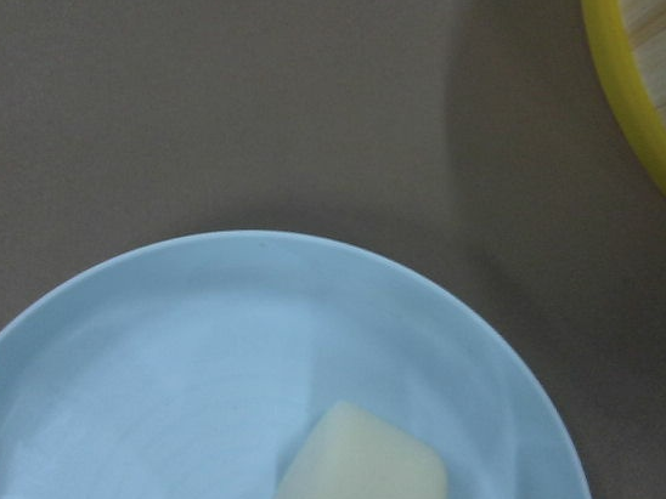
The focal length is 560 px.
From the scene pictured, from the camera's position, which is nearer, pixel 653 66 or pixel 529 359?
pixel 653 66

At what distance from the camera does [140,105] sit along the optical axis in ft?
0.562

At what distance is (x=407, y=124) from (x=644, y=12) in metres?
0.069

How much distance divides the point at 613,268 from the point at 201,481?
0.461ft

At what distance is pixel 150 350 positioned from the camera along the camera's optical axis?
0.165 meters

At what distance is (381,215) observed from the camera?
0.572 ft

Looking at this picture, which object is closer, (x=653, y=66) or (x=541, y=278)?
(x=653, y=66)

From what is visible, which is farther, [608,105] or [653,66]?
[608,105]

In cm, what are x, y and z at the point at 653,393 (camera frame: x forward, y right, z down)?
(17.7, 9.9, 4.5)

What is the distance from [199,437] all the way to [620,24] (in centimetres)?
17.0

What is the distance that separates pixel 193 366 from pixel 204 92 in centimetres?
8.3

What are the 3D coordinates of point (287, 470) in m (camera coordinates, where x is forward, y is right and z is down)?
(0.166, -0.013, 0.065)

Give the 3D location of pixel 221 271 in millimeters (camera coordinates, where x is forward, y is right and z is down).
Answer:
(159, -32, 6)

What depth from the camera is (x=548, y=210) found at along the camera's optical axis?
177mm

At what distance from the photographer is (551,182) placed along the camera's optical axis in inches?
6.96

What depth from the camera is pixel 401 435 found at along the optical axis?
0.157 metres

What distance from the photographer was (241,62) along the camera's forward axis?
173 mm

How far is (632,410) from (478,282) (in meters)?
0.062

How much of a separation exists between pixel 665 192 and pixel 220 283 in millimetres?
138

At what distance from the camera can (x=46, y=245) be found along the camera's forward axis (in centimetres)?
16.9

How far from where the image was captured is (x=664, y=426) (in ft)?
0.579
